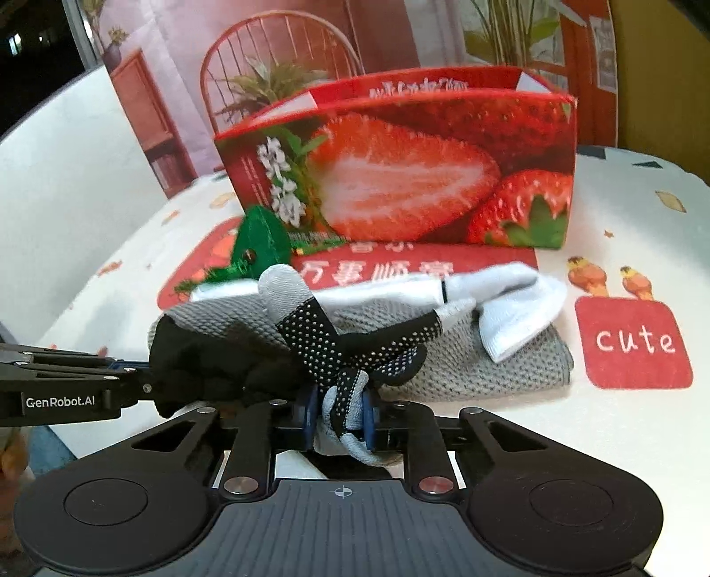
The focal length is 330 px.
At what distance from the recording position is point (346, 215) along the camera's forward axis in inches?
11.70

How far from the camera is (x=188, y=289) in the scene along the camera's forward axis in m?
0.349

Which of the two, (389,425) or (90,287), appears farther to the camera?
(90,287)

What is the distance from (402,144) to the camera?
22.9 cm

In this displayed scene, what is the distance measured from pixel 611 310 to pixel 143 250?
615 millimetres

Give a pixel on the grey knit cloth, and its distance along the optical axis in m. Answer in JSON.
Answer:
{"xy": [466, 355], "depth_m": 0.181}

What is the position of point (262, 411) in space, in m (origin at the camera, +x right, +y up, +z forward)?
(-0.022, -0.028, 0.088)

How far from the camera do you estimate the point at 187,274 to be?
37.6 cm

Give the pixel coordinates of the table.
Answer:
(622, 444)

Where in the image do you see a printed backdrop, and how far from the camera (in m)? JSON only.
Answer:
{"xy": [283, 57], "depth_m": 0.574}

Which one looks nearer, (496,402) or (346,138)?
(496,402)

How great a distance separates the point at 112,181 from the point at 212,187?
80.1cm

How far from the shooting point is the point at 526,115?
0.175 m

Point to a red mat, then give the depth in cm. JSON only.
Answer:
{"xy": [488, 258], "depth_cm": 25.8}

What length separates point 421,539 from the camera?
4.3cm

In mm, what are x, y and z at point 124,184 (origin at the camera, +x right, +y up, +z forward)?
(-857, 489, 1040)

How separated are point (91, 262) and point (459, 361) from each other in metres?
1.419

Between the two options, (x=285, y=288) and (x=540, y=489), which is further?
(x=285, y=288)

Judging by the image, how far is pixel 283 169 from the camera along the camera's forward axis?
28.1cm

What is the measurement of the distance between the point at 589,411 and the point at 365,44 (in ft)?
2.299

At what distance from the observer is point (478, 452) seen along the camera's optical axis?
0.230ft
